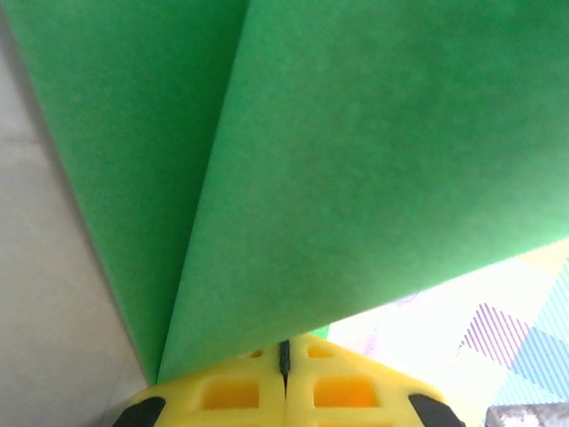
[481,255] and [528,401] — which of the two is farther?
[528,401]

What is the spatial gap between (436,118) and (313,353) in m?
0.054

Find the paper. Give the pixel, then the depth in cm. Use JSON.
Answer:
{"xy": [365, 148], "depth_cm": 4.9}

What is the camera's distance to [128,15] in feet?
0.129

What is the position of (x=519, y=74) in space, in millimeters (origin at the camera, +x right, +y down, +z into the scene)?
(26, -15, 42)

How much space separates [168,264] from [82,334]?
0.57 inches

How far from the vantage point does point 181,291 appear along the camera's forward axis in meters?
0.062

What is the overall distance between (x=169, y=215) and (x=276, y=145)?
0.060 ft

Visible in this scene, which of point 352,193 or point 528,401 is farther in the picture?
point 528,401

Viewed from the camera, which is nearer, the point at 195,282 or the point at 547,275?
the point at 195,282

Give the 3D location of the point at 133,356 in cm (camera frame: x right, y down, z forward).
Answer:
(-2.4, 2.3, 6.1)

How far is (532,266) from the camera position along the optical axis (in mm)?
596

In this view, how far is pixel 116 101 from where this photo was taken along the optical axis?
42 mm

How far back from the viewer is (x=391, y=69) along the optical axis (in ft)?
0.146

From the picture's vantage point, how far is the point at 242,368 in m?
0.072

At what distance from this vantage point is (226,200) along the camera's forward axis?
0.180 feet

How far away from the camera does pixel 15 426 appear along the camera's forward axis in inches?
1.95
